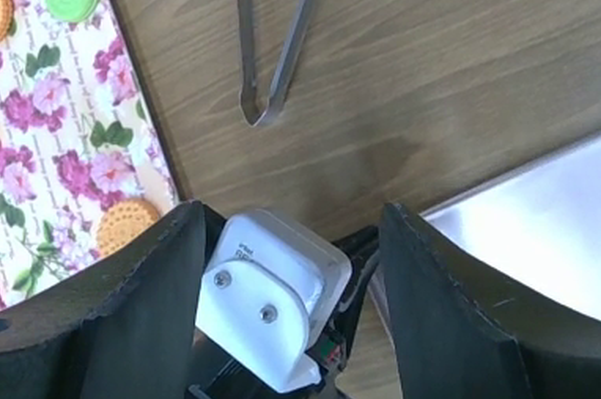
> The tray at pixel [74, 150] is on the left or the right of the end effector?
left
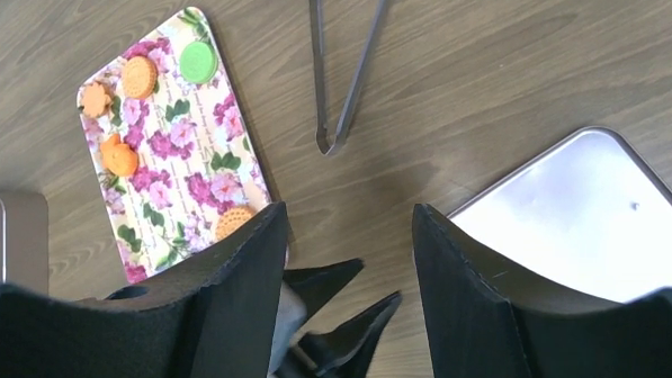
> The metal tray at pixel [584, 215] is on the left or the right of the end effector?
right
